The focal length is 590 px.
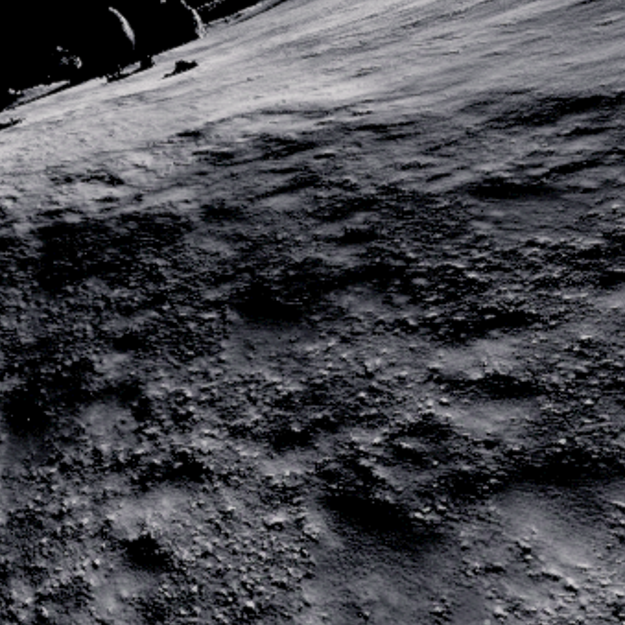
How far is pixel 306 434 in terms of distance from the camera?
271 inches

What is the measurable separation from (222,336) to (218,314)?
0.63m

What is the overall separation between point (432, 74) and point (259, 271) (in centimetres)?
884

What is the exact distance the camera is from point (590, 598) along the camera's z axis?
4.70 metres

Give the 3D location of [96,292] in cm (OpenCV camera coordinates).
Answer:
(-432, -42, 1122)

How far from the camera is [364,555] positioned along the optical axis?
18.1ft

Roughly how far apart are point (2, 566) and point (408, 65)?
16106 mm

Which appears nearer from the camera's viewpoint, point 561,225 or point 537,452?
point 537,452

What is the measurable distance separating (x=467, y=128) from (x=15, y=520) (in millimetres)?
10452

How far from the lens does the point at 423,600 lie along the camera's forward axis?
16.6ft

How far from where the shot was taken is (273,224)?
1128 centimetres

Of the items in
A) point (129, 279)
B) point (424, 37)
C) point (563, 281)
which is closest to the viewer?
point (563, 281)

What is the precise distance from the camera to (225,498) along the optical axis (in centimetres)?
646

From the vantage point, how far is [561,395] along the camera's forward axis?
6164 millimetres

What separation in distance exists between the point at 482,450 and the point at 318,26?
115 ft

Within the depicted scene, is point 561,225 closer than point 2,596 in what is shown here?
No

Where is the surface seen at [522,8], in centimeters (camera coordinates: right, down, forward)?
(611, -911, 1822)

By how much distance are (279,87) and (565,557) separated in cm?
1830

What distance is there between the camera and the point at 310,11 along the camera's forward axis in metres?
54.3

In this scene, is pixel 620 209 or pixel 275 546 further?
pixel 620 209

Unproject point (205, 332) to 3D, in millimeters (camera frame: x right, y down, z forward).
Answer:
(-1717, 301, 9124)

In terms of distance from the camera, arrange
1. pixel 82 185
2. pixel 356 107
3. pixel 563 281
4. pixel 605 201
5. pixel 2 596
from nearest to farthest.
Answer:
pixel 2 596, pixel 563 281, pixel 605 201, pixel 356 107, pixel 82 185

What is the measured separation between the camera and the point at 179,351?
8941mm
